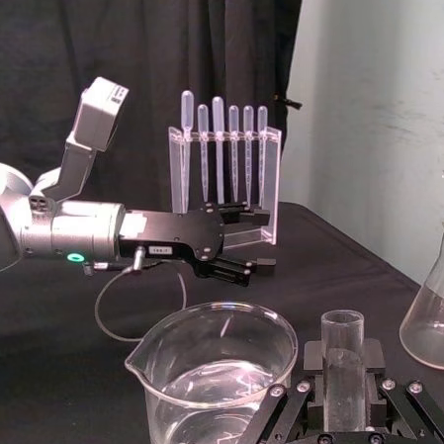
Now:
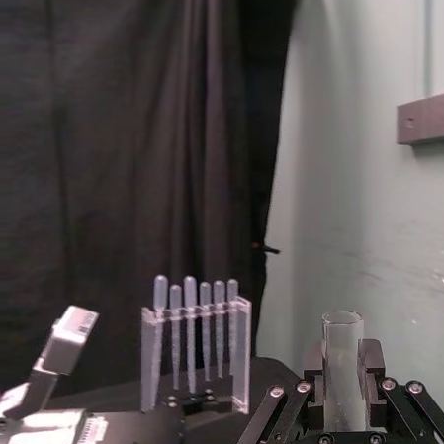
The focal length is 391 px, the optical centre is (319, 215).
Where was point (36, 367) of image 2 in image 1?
[69, 139]
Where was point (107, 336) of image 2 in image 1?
[128, 182]
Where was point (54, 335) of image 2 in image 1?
[84, 102]
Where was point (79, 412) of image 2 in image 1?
[117, 206]
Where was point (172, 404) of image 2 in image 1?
[209, 210]
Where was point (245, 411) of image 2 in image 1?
[273, 242]
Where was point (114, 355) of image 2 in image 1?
[136, 200]
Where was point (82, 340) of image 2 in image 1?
[115, 112]
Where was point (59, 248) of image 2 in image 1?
[70, 86]
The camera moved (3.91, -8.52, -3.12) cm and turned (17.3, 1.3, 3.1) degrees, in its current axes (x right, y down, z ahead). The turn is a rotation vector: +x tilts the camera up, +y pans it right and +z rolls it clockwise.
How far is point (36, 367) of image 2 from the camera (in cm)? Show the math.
Match in image 1: (69, 139)
Lens distortion: small
Without the rotation = (69, 139) rotated by (-17.3, -1.3, -3.1) degrees = (58, 272)
Parallax in y = 272 - 367 = -95 px
Pixels from centre = 272 - 215 = 57 px
Depth = (focal length * move down - pixels from centre * move ahead) / parallax = (391 * (-8.52) - 57 * (-3.12)) / (-95) = (-3331.32 - (-177.84)) / (-95) = -3153.48 / (-95) = 33.2 cm
